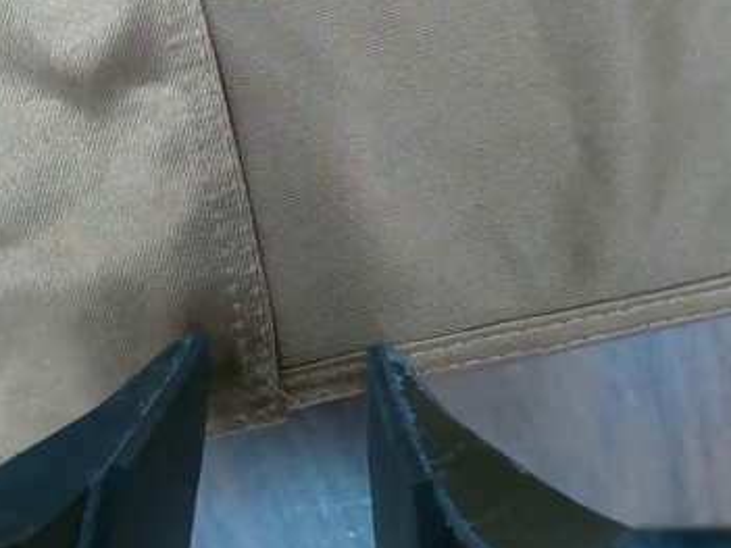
the spot at 646,215 depth from viewpoint (centimeters) = 14.8
closer to viewer the spot at 467,71 vs the spot at 480,469 = spot at 480,469
the spot at 436,409 vs the spot at 346,248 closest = spot at 436,409
